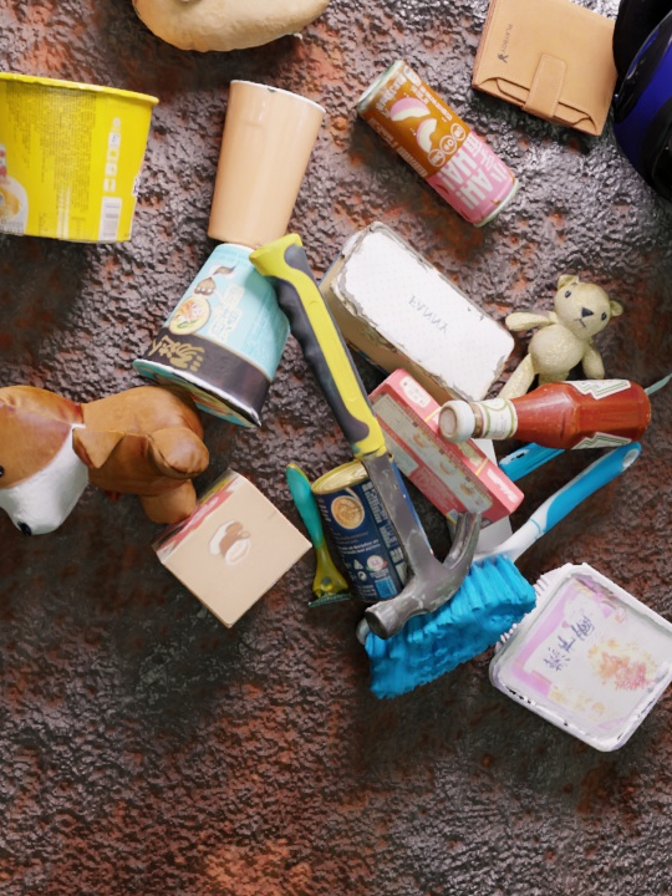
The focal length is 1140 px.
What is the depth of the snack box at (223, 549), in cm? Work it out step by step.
Edge pixels: (187, 588), (273, 504)
Real size ~ 9.8 cm
Size in pixels = sqrt((273 - 187)**2 + (588 - 504)**2) = 120 px
Depth = focal length * real size / size in pixels = 1140 * 9.8 / 120 = 93.1 cm
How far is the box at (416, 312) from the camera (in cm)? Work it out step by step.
Edge pixels: (335, 259), (488, 392)
Real size ~ 17.3 cm
Size in pixels = sqrt((488 - 335)**2 + (392 - 259)**2) = 203 px
Depth = focal length * real size / size in pixels = 1140 * 17.3 / 203 = 97.2 cm
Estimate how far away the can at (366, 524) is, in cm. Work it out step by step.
Edge pixels: (330, 469), (390, 597)
Real size ~ 12.1 cm
Size in pixels = sqrt((390 - 330)**2 + (597 - 469)**2) = 141 px
Depth = focal length * real size / size in pixels = 1140 * 12.1 / 141 = 97.8 cm
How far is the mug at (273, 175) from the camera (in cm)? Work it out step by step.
Edge pixels: (280, 88), (245, 246)
Real size ~ 13.0 cm
Size in pixels = sqrt((280 - 245)**2 + (246 - 88)**2) = 162 px
Depth = focal length * real size / size in pixels = 1140 * 13.0 / 162 = 91.5 cm
